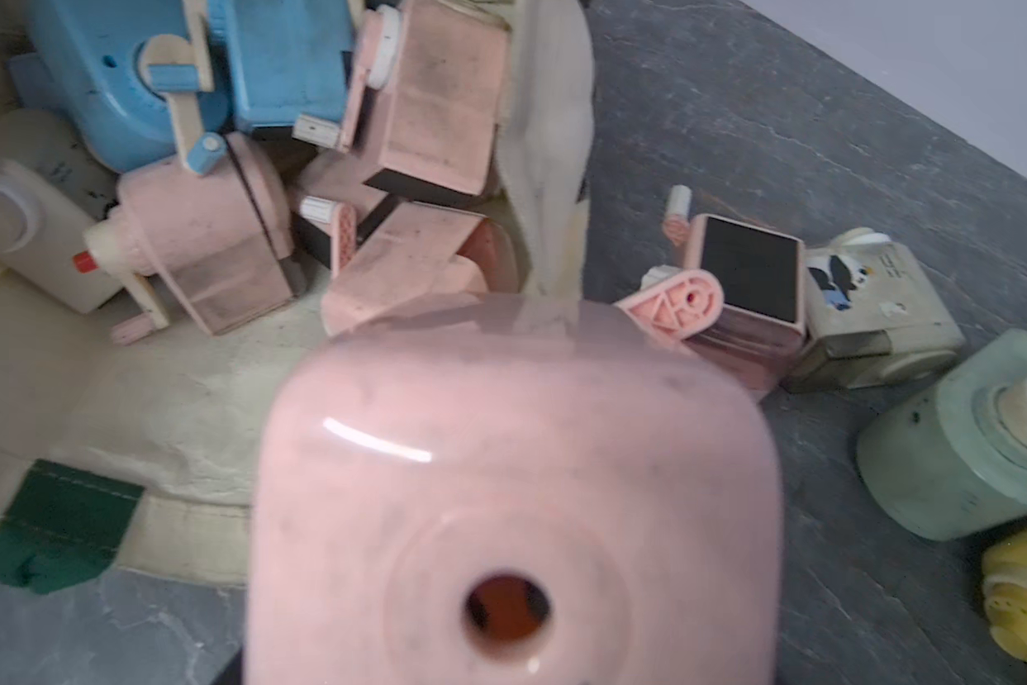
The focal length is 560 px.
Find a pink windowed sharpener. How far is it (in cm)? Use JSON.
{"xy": [515, 563], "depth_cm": 5.6}
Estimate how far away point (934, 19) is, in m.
0.398
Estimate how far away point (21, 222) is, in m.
0.241
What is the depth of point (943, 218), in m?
0.362
